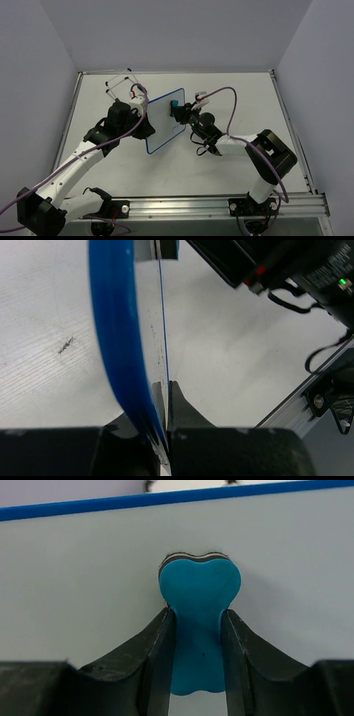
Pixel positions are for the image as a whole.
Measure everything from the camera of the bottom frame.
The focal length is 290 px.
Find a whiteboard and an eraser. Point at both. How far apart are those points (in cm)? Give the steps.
Whiteboard: pixel (295, 568), depth ~ 15.6 cm
Eraser: pixel (200, 590), depth ~ 13.4 cm
Difference across the image ~ 5.3 cm
Depth difference = 15.6 - 13.4 = 2.2 cm
Distance = sqrt(difference across the image**2 + depth difference**2) = sqrt(5.3**2 + 2.2**2) = 5.7 cm
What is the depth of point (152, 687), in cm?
8.4
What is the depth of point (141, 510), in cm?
14.8
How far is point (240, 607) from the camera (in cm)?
16.2
